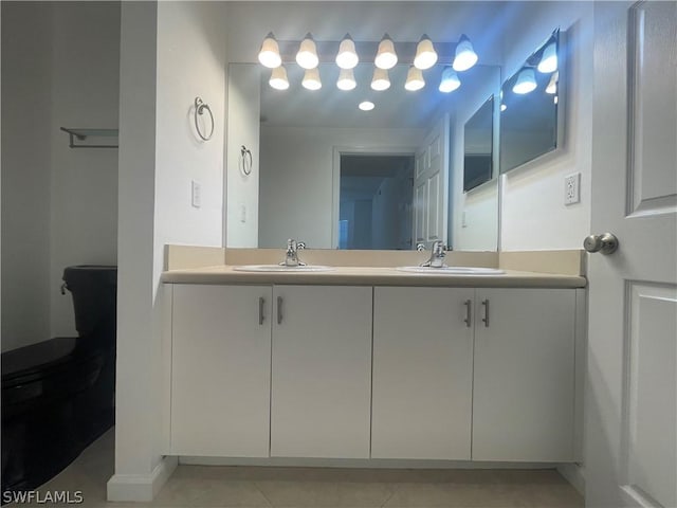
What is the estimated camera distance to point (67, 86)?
1668 mm

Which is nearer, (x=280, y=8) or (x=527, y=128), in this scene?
(x=527, y=128)

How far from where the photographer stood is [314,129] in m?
1.78

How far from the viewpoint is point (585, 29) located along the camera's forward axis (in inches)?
46.1

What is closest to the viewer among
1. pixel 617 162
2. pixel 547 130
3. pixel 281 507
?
pixel 617 162

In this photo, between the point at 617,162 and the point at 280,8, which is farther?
the point at 280,8

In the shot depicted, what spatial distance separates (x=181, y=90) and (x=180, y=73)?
62 mm

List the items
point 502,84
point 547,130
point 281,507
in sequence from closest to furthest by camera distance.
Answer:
1. point 281,507
2. point 547,130
3. point 502,84

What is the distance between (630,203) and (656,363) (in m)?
0.40

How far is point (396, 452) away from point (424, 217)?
3.79 ft

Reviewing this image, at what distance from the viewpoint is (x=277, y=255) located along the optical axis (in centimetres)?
175

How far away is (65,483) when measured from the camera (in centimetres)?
118

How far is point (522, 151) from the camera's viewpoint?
4.89 feet

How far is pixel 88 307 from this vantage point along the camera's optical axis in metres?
1.44

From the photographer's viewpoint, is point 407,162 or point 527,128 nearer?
point 527,128

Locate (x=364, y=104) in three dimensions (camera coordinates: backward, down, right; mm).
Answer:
(-1756, -838, 145)

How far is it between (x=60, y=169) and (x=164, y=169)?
3.26ft

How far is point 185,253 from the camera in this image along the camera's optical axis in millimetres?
1290

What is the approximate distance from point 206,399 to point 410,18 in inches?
83.5

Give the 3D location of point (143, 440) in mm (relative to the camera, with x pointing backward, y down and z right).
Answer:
(-1117, 665, -696)

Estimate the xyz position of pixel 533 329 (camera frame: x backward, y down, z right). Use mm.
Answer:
(-1154, 278, 719)

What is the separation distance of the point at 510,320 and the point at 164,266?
1303 mm

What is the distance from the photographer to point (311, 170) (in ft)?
5.85
